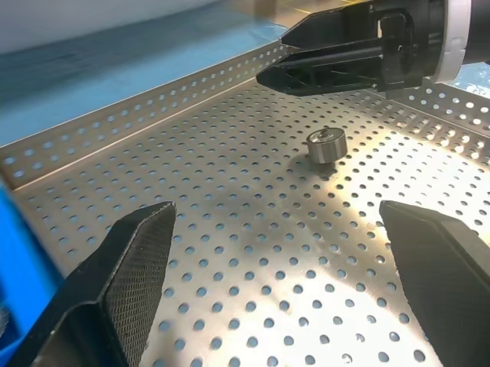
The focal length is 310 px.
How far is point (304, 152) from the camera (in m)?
0.31
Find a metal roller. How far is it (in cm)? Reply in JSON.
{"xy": [327, 143], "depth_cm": 27.0}
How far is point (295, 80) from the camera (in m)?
0.19
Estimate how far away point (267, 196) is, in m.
0.27
